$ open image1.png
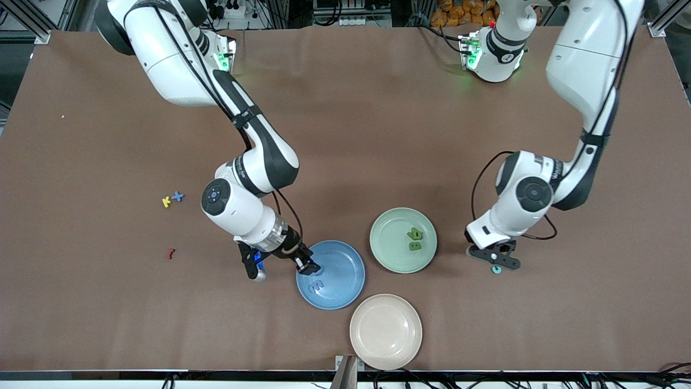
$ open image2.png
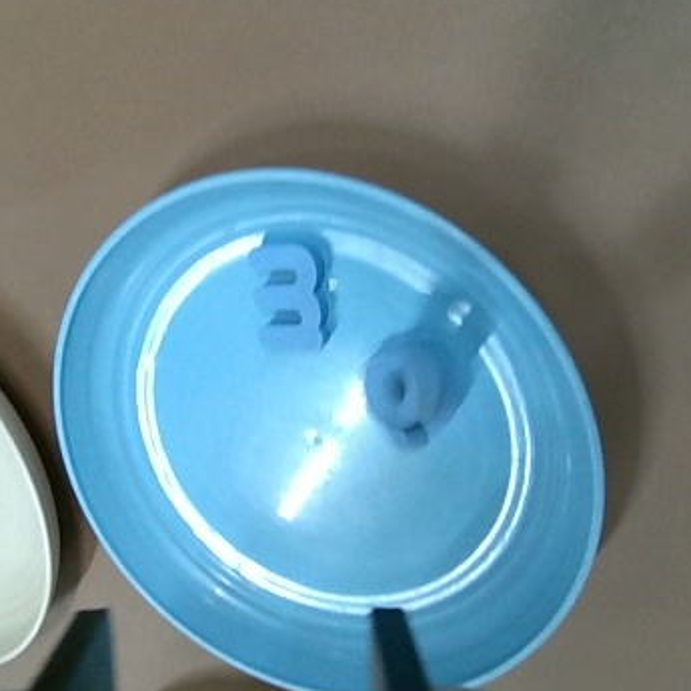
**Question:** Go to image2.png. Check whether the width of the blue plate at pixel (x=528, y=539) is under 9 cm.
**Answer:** no

